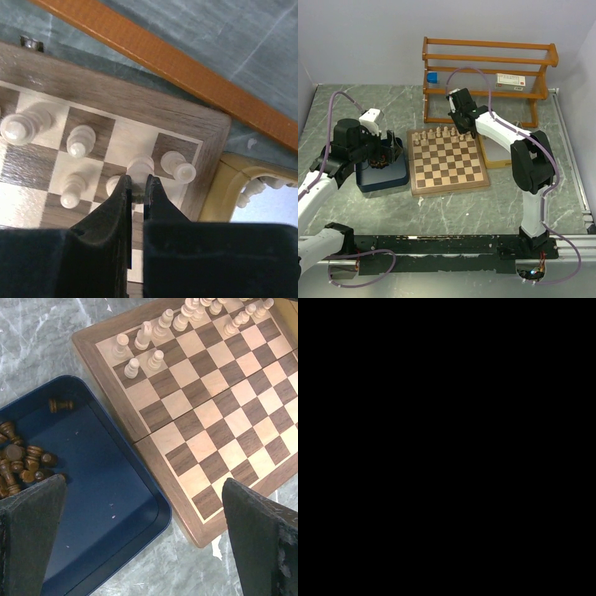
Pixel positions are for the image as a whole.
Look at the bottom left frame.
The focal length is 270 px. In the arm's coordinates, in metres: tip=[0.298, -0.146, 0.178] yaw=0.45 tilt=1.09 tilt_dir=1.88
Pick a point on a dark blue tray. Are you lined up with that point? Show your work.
Dark blue tray: at (103, 485)
Spot straight below the gripper: (110, 489)
Gap right in the image ≈ -0.008 m
Gap up in the image ≈ 0.004 m
Image right, in the arm's axes = (cos(yaw), sin(yaw)) = (cos(0.45), sin(0.45)) = (0.900, 0.435)
Image up, in the arm's axes = (-sin(yaw), cos(yaw)) = (-0.435, 0.900)
Move = gap right · image right + gap up · image up = -0.008 · (0.900, 0.435) + 0.004 · (-0.435, 0.900) = (-0.009, 0.000) m
Target = tip + move = (0.298, -0.146) + (-0.009, 0.000) = (0.289, -0.146) m
Distance to move = √((-0.009)² + 0.000²) = 0.009 m
Lined up (within 0.02 m)? 0.009 < 0.02, so yes
